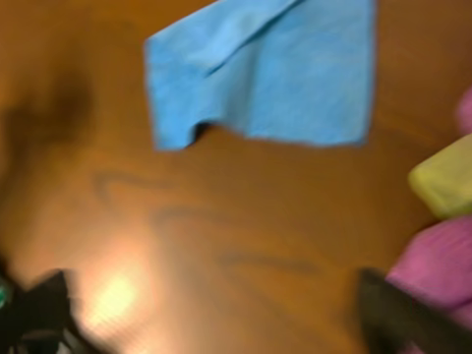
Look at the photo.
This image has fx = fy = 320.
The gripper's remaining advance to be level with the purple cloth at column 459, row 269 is 17.2 cm.
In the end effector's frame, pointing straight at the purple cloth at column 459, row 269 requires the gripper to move down.
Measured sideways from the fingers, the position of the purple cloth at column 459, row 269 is 24.4 cm right.
